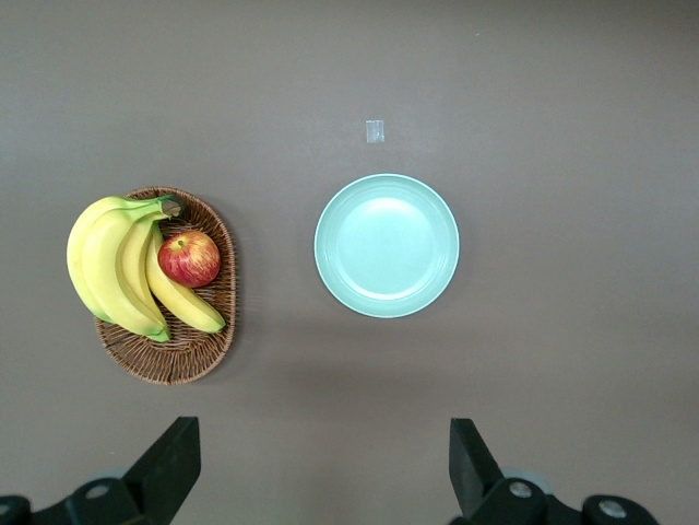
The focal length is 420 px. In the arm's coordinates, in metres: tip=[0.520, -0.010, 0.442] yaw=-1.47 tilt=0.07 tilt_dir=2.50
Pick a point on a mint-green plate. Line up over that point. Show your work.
Mint-green plate: pixel (387, 245)
Where the gripper would land: (360, 268)
Offset right in the image ≈ 0.038 m
Offset up in the image ≈ 0.031 m
Image right, in the arm's axes = (cos(yaw), sin(yaw)) = (cos(-1.47), sin(-1.47)) = (0.101, -0.995)
Image up, in the arm's axes = (-sin(yaw), cos(yaw)) = (0.995, 0.101)
Move = offset right × image right + offset up × image up = 0.038 × (0.101, -0.995) + 0.031 × (0.995, 0.101) = (0.035, -0.035) m
Goal = tip + move = (0.520, -0.010) + (0.035, -0.035) = (0.555, -0.045) m
Distance to move = √(0.035² + (-0.035)²) = 0.049 m
Lined up before the move (within 0.02 m)? 0.049 ≥ 0.02, so no
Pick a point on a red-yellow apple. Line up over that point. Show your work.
Red-yellow apple: pixel (189, 259)
Where the gripper would land: (360, 268)
Offset right in the image ≈ -0.220 m
Offset up in the image ≈ 0.023 m
Image right, in the arm's axes = (cos(yaw), sin(yaw)) = (cos(-1.47), sin(-1.47)) = (0.101, -0.995)
Image up, in the arm's axes = (-sin(yaw), cos(yaw)) = (0.995, 0.101)
Move = offset right × image right + offset up × image up = -0.220 × (0.101, -0.995) + 0.023 × (0.995, 0.101) = (0.001, 0.221) m
Goal = tip + move = (0.520, -0.010) + (0.001, 0.221) = (0.521, 0.211) m
Distance to move = √(0.001² + 0.221²) = 0.221 m
Lined up before the move (within 0.02 m)? 0.221 ≥ 0.02, so no
